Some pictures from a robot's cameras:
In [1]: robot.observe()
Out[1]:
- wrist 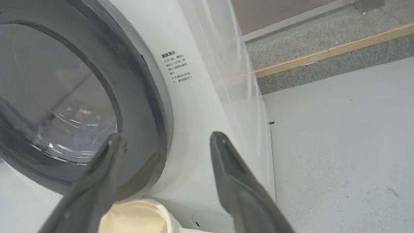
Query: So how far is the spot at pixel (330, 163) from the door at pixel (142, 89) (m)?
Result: roughly 0.59 meters
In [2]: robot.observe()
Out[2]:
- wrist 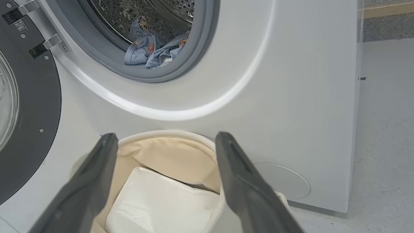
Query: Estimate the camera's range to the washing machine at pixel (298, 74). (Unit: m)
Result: roughly 0.31 meters
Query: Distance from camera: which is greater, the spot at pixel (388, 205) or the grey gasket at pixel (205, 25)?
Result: the spot at pixel (388, 205)
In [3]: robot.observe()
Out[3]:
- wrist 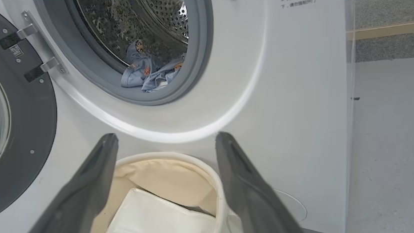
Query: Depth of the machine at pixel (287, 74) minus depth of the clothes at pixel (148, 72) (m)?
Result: roughly -0.20 meters
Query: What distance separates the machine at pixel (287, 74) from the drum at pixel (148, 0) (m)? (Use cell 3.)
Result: roughly 0.58 meters
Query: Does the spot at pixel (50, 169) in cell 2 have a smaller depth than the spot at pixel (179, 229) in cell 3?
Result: no
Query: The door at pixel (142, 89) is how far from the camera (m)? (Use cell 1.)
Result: roughly 0.33 meters
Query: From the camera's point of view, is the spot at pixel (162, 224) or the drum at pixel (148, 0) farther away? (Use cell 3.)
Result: the drum at pixel (148, 0)
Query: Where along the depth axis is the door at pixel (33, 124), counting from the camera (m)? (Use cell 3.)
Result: roughly 0.46 meters
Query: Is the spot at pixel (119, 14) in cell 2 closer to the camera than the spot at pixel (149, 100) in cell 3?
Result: no
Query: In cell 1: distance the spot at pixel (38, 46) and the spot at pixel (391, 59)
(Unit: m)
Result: roughly 1.12 meters
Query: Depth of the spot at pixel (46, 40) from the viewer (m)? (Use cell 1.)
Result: roughly 0.35 meters
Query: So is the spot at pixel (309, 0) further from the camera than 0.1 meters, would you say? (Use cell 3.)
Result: yes
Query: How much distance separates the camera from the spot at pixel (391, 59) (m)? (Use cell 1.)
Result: roughly 0.97 meters
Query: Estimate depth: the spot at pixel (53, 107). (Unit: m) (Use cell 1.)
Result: roughly 0.49 meters
